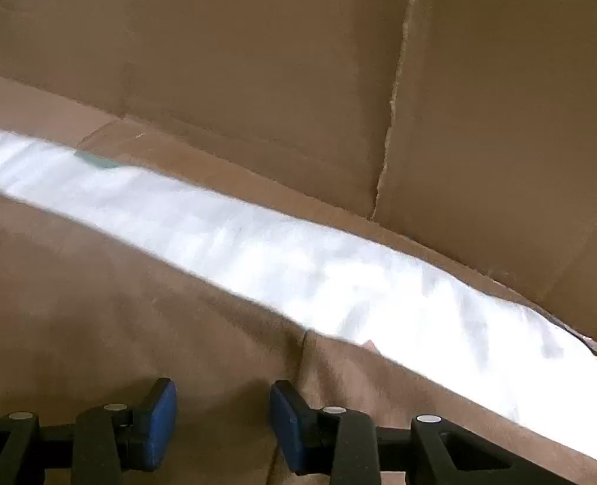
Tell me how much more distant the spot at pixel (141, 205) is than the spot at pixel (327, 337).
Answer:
4.8 centimeters.
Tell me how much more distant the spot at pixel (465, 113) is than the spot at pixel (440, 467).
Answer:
11.9 centimeters.
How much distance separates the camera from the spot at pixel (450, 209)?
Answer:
22.2 centimeters.
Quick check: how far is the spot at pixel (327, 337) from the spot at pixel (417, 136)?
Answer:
11.0 centimeters.
